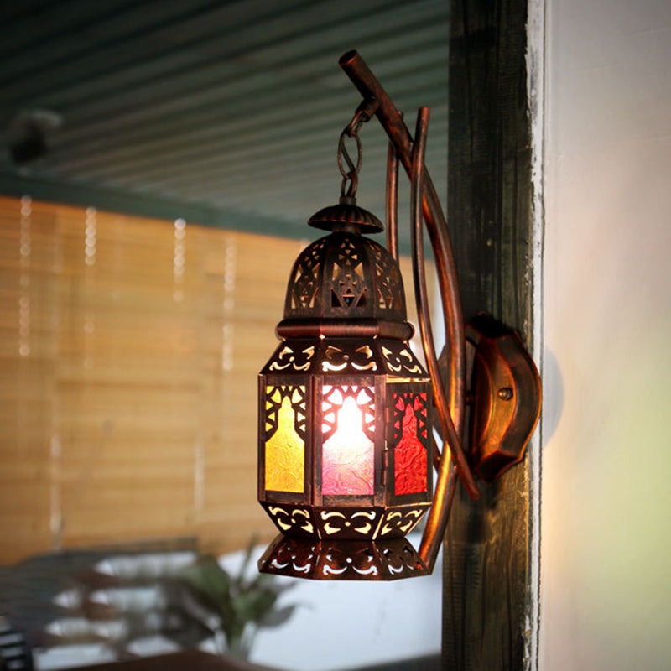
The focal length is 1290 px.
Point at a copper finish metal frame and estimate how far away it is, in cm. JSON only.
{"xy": [486, 336], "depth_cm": 109.2}
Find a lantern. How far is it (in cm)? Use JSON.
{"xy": [380, 382], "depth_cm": 86.8}
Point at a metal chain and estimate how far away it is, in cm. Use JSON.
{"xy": [345, 153], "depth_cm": 92.6}
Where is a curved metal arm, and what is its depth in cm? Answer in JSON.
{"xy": [449, 303], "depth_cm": 104.4}
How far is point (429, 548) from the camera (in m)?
1.012
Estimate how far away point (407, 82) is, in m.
1.322
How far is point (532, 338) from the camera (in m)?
1.080
